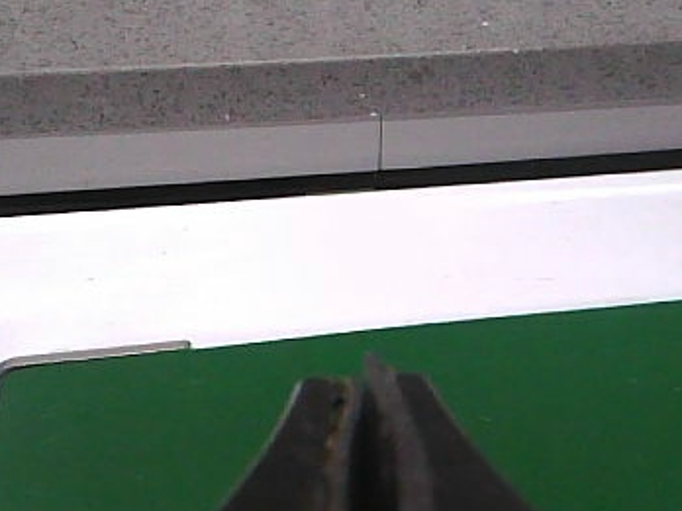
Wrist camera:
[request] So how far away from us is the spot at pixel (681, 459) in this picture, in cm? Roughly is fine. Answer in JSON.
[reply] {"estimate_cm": 36}
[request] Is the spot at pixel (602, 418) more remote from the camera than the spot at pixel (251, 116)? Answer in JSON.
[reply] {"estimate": false}
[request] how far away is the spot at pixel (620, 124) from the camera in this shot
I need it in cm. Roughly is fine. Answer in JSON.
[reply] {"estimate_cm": 59}
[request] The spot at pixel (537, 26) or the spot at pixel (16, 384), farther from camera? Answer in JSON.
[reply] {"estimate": "spot at pixel (537, 26)"}
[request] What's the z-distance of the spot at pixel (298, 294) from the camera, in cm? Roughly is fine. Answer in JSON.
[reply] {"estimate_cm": 53}
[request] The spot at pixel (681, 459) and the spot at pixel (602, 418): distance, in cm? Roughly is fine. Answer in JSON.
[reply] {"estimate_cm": 3}
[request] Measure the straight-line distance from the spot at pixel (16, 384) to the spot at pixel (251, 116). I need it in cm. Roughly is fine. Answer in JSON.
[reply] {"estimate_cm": 22}
